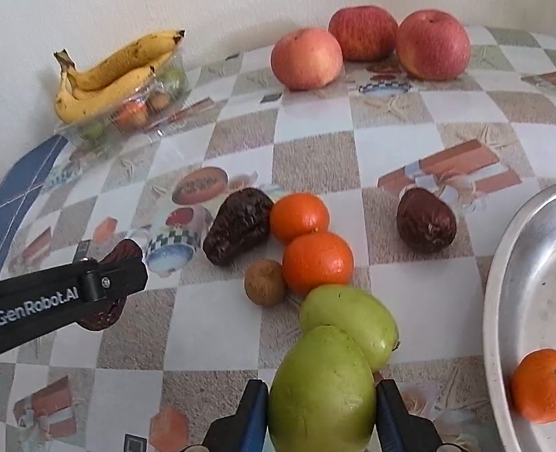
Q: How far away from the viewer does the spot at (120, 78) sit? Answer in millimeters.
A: 390 mm.
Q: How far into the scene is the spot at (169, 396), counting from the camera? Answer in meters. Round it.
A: 0.19 m.
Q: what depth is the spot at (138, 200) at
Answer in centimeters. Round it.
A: 32 cm.
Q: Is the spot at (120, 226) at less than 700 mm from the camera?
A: Yes.
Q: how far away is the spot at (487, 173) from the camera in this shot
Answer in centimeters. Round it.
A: 22 cm.
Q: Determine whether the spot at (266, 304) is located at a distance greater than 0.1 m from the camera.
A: Yes.
